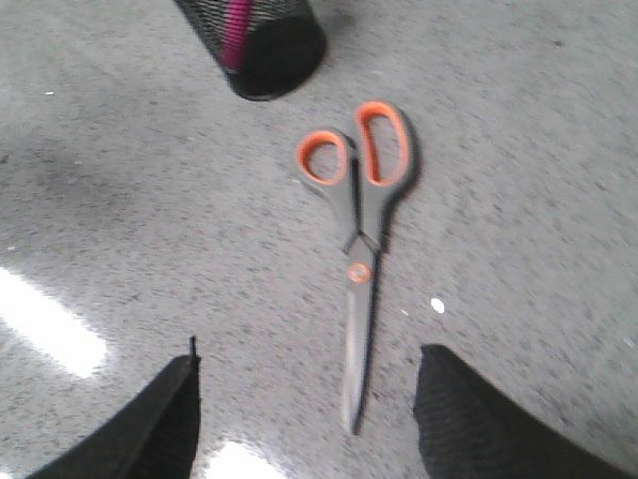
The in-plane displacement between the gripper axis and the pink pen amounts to 4.8cm left and 6.8cm up.
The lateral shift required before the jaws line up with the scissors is 3.3cm right.
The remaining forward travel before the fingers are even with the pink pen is 28.3cm.
